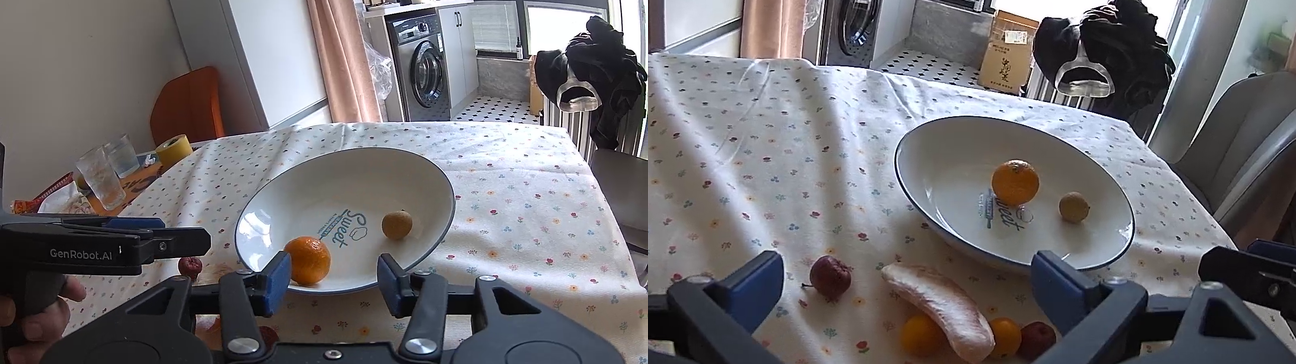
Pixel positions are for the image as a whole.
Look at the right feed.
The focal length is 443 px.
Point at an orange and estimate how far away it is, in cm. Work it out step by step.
Pixel: (1015, 180)
Edges: (996, 201), (1031, 166)
Span in pixels = sqrt((1031 - 996)**2 + (201 - 166)**2) = 49 px
Real span ~ 4.3 cm
Depth = focal length * real span / span in pixels = 443 * 4.3 / 49 = 38.9 cm
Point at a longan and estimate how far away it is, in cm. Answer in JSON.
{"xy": [1074, 206], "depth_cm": 36.5}
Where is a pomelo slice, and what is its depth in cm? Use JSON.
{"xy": [944, 310], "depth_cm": 23.5}
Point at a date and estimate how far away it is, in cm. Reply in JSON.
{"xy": [1037, 340], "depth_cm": 24.5}
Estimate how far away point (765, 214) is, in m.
0.319
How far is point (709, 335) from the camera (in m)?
0.070
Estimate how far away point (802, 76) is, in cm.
53.0
